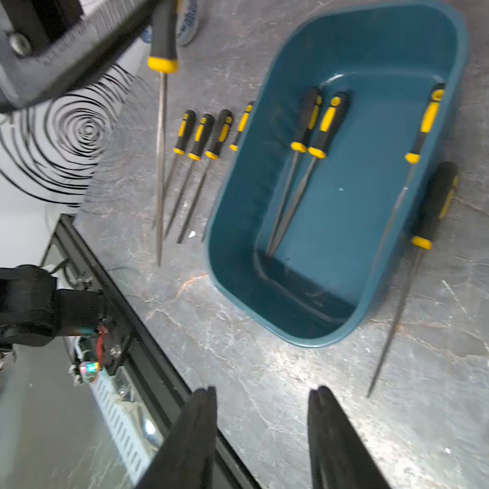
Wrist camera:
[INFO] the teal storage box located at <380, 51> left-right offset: 10.4 cm to the right
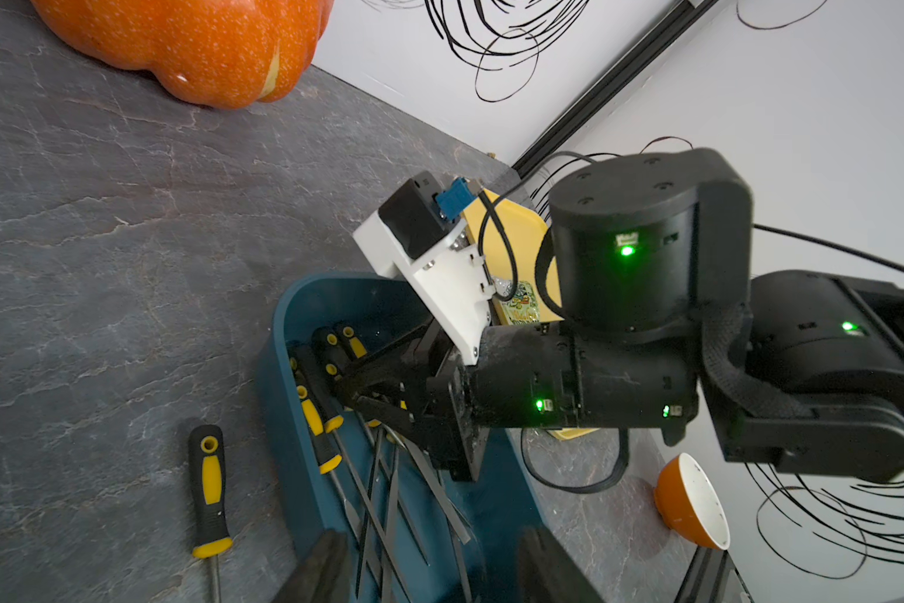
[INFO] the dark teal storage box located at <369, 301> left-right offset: 5.0 cm to the left
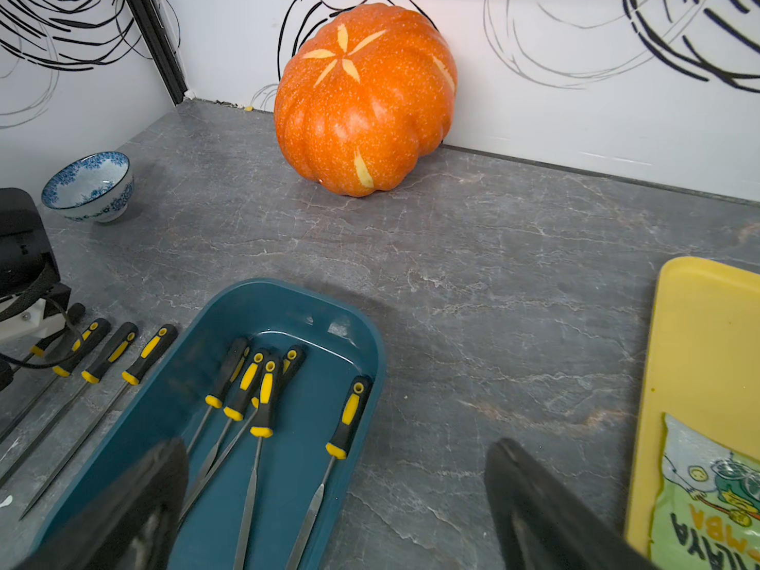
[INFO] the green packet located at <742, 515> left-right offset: 25.4 cm to the right
